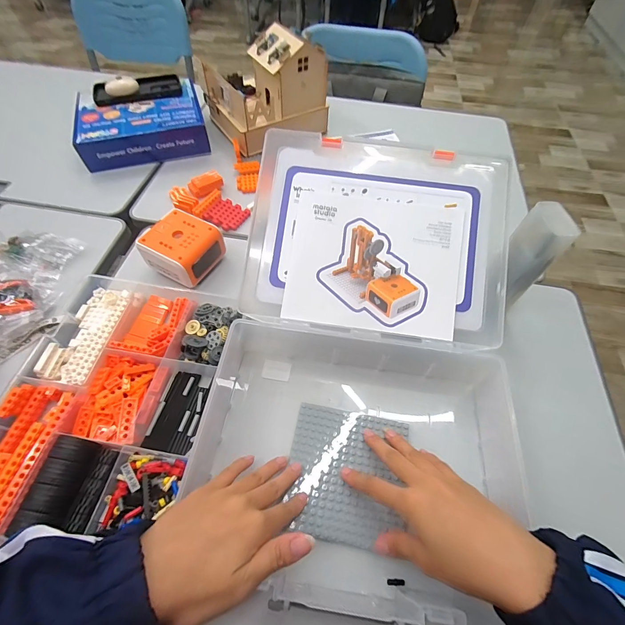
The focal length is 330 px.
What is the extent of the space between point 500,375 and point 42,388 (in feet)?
1.69

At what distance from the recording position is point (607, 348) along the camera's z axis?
113.3 cm

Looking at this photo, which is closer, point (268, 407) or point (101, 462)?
point (101, 462)

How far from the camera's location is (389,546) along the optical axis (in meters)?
0.30

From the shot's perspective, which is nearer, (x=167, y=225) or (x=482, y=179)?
(x=482, y=179)

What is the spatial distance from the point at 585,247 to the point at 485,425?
1.40 meters

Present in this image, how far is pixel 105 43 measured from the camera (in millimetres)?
1178

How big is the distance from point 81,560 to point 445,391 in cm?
38.5

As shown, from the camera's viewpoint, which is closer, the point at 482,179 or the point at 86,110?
the point at 482,179

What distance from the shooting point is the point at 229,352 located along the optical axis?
1.204 ft

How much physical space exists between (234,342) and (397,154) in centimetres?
30.2

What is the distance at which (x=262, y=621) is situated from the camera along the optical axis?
0.945 feet

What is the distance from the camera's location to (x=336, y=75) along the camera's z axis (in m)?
0.85

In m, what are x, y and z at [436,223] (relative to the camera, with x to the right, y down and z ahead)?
(0.149, -0.107, 0.394)

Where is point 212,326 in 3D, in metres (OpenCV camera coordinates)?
(-0.130, 0.018, 0.427)

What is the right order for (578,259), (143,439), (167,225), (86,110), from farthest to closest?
(578,259), (86,110), (167,225), (143,439)

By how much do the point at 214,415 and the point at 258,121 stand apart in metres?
0.53

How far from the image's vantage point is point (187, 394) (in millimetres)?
390

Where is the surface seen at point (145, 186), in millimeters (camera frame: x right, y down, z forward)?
(-307, -231, 605)

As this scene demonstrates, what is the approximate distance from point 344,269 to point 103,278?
34.5 centimetres

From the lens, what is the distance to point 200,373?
0.41m

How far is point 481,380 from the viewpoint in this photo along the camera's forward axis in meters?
0.40

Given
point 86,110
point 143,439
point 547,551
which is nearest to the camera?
point 547,551
